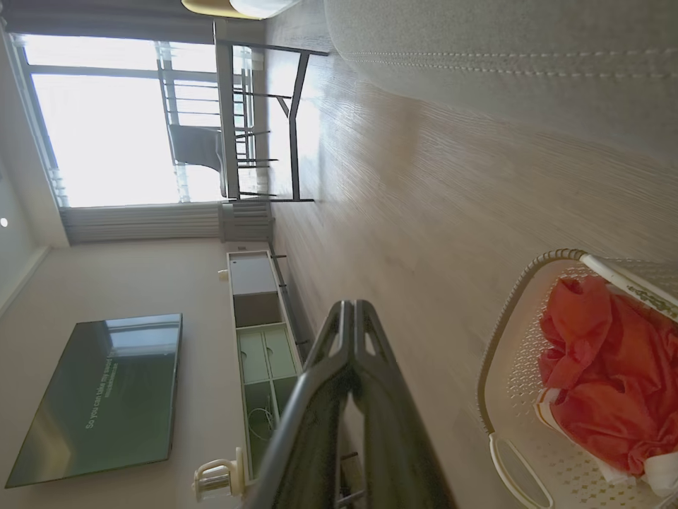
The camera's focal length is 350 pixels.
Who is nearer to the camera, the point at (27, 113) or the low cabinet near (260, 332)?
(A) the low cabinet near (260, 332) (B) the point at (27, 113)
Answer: (A) the low cabinet near (260, 332)
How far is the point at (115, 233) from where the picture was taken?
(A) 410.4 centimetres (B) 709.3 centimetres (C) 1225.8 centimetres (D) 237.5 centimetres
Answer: (A) 410.4 centimetres
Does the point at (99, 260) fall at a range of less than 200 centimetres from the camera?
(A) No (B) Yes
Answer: (A) No
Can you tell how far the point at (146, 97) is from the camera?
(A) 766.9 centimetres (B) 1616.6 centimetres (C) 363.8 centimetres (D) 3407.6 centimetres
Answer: (C) 363.8 centimetres
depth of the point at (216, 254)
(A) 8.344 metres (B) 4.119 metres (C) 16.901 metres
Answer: (B) 4.119 metres
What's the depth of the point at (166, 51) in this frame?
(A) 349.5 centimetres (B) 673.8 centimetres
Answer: (A) 349.5 centimetres
